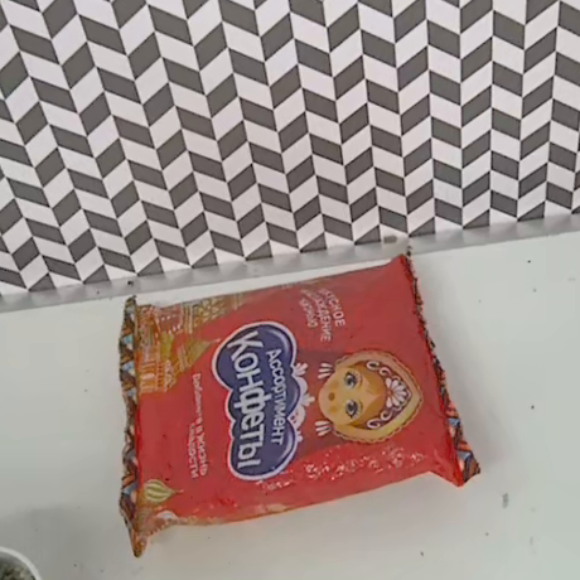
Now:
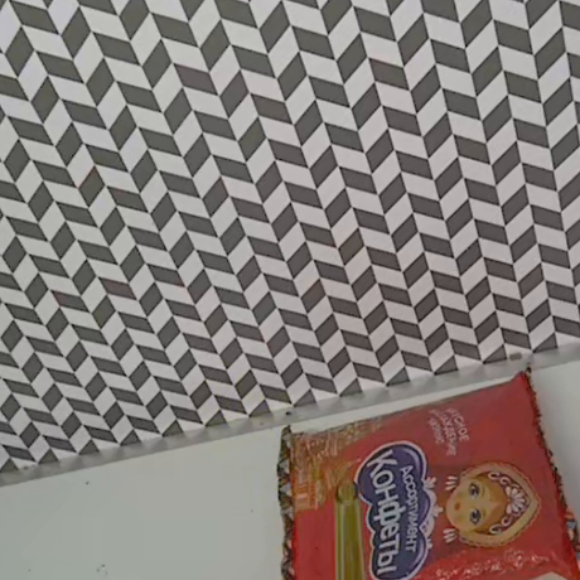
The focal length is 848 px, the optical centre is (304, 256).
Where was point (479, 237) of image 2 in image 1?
[372, 103]
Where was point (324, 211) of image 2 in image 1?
[202, 49]
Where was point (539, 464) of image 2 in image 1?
[420, 356]
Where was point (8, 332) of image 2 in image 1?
out of view
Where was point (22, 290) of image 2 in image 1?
out of view
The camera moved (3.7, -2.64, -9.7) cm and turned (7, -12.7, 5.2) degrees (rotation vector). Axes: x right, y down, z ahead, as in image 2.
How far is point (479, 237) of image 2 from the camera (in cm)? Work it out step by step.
Match in image 1: (372, 103)
Lens distortion: small, but non-square pixels can throw off triangulation
Depth by eye ~ 72.4 cm
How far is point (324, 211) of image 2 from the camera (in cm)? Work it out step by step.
Match in image 1: (202, 49)
Lens distortion: small, but non-square pixels can throw off triangulation
Depth by eye ~ 71.5 cm
